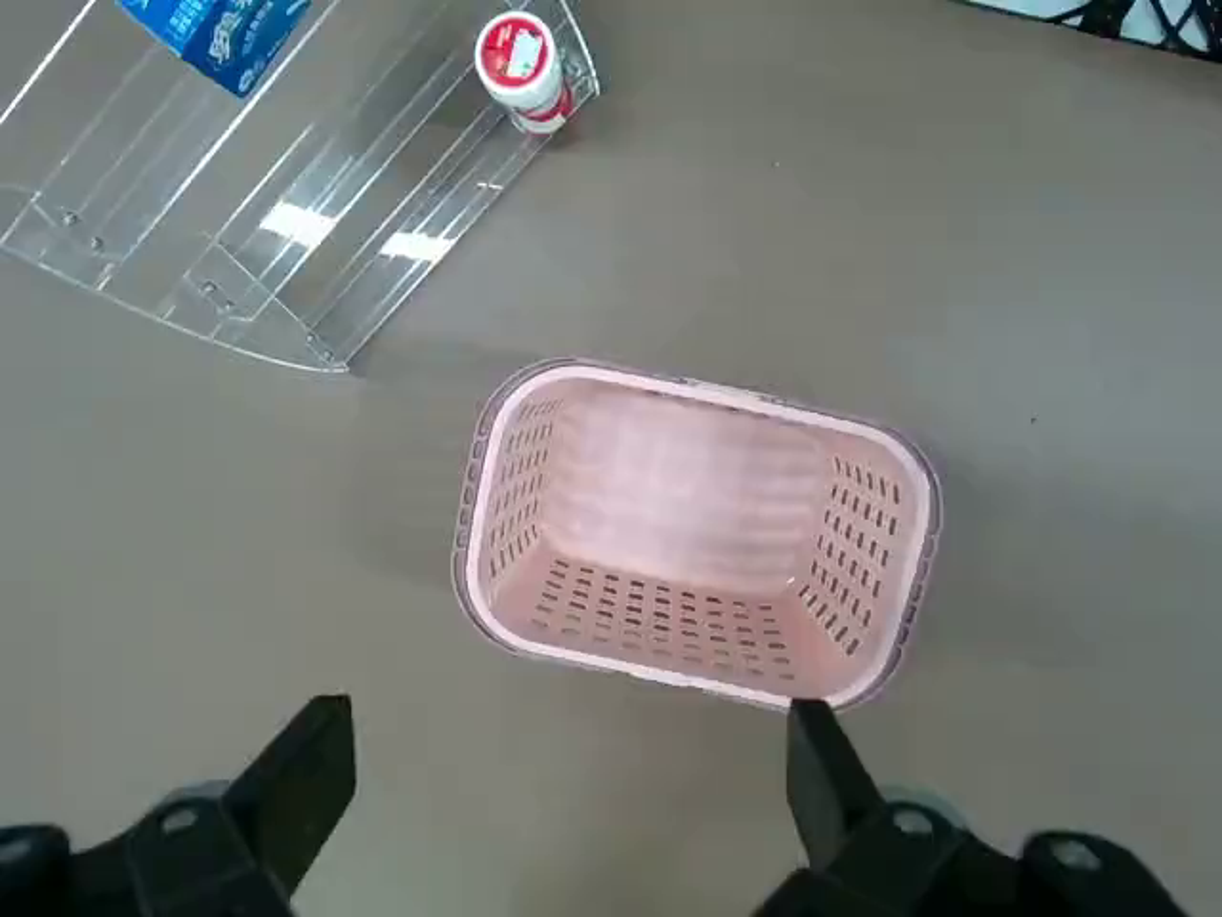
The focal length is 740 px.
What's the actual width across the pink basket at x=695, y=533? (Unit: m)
0.20 metres
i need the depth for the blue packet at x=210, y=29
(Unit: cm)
37 centimetres
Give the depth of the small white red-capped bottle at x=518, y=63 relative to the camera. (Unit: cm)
48 centimetres
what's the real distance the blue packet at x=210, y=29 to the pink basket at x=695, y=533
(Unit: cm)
48 centimetres
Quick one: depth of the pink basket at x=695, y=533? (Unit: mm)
647 millimetres
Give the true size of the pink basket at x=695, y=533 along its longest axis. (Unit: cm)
30 centimetres
